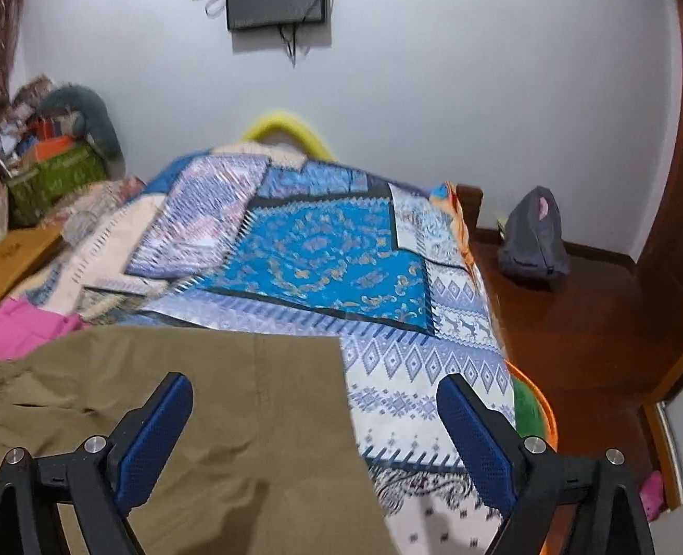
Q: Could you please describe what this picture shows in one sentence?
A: The picture shows a bedroom seen from above a gripper, with an olive-brown piece of fabric lying on a bed covered in a blue and white patchwork-patterned spread, a pile of belongings on the left and a grey backpack on the floor at the right.
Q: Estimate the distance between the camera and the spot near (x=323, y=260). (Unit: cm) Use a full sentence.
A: From the viewpoint of this photo, the spot near (x=323, y=260) is 39.3 centimetres away.
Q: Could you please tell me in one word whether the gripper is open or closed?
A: Open
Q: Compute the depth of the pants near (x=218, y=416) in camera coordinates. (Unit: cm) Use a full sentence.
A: From the lens, the pants near (x=218, y=416) are about 21.8 centimetres away.
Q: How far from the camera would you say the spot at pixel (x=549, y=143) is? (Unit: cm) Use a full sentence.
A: From the viewpoint of this photo, the spot at pixel (x=549, y=143) is 122.4 centimetres away.
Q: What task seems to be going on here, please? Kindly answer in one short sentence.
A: The gripper seems to be handling or folding a piece of clothing on a bed.
